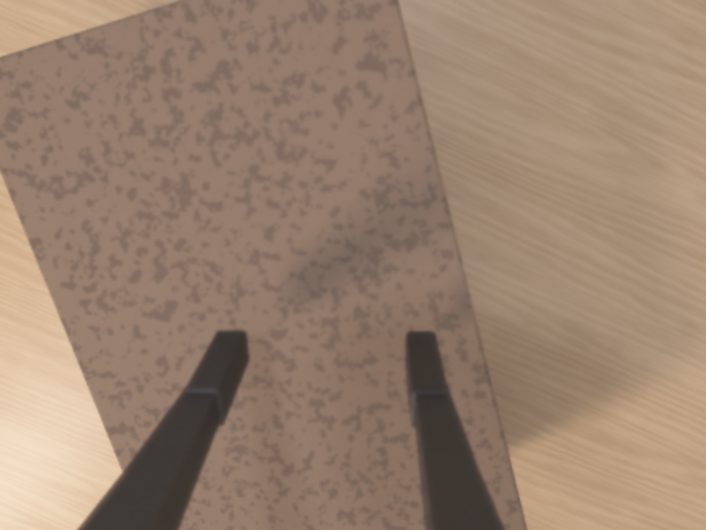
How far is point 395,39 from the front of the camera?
0.293ft

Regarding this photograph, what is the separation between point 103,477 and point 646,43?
236 mm

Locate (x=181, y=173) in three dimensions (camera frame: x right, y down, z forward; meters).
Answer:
(-0.038, -0.021, 0.102)

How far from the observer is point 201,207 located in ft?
0.339

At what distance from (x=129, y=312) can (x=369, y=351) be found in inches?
2.29

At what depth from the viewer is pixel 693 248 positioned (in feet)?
0.451

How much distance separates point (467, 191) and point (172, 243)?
8.6 cm

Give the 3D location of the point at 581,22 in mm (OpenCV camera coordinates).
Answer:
(67, -71, 122)

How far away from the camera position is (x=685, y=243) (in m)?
0.137

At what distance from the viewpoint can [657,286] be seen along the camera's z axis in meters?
0.142

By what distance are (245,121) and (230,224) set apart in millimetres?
23

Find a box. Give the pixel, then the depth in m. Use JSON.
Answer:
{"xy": [268, 232], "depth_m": 0.104}

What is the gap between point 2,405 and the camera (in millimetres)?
177

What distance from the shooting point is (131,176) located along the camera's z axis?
4.05 inches

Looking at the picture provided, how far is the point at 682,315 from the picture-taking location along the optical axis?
0.472 feet
